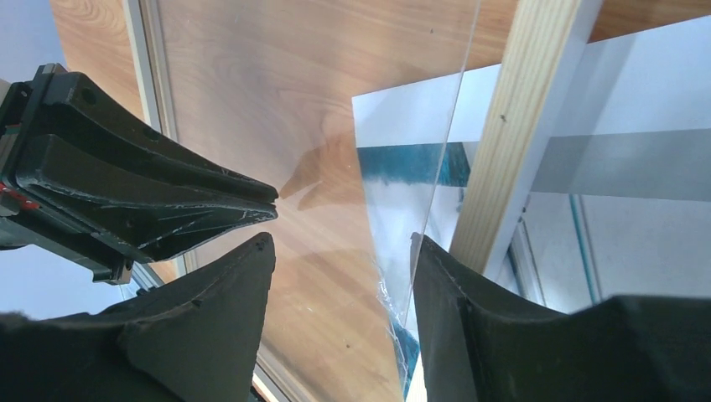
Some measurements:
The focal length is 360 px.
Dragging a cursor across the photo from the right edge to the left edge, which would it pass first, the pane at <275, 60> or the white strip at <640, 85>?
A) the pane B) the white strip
B
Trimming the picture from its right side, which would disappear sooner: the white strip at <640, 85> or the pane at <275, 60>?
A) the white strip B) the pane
A
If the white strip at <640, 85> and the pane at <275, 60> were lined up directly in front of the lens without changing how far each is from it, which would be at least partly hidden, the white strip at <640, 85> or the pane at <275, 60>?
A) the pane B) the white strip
A
